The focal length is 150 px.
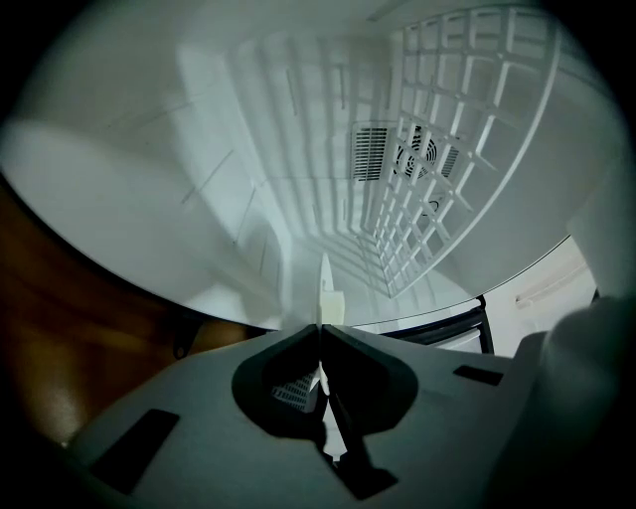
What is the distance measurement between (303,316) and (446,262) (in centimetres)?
31.8

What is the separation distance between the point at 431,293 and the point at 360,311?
146 millimetres

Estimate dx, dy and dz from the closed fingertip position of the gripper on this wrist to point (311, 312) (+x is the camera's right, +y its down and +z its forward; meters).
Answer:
(-0.021, 0.052, 0.151)

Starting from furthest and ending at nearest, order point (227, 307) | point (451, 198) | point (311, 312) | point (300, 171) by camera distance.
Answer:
point (311, 312) → point (300, 171) → point (227, 307) → point (451, 198)

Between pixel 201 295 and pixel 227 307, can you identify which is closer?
pixel 201 295

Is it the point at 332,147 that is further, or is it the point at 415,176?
the point at 332,147

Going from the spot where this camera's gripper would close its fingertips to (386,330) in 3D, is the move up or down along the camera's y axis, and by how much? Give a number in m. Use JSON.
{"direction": "down", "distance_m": 0.077}

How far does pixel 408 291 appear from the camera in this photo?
25.3cm

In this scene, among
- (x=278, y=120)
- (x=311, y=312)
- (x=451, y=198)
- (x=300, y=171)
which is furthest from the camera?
(x=311, y=312)

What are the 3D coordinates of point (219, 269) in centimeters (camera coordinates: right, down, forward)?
(-8.8, 1.4, 11.9)

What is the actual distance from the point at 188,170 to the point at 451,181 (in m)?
0.397

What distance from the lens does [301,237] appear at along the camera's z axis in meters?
0.342

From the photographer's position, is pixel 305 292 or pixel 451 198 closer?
pixel 451 198

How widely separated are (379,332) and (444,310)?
13.8 centimetres

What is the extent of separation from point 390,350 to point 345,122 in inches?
9.21

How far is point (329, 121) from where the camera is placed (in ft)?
0.498

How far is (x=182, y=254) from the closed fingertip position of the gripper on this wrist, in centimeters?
11.8

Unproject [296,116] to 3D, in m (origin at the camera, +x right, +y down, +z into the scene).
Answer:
(-0.027, -0.168, 0.144)

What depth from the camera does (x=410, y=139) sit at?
126 mm

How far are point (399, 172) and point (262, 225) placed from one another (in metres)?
0.201

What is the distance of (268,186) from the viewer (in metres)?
0.225

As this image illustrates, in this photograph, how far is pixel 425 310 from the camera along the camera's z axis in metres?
0.232

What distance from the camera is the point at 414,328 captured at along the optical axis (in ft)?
0.726

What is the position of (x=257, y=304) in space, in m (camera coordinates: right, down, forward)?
(-0.077, 0.063, 0.177)

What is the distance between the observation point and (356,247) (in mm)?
315

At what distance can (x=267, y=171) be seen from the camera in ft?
0.669

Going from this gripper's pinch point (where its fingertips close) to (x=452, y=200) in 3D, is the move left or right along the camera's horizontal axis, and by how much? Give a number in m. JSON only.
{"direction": "right", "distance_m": 0.101}
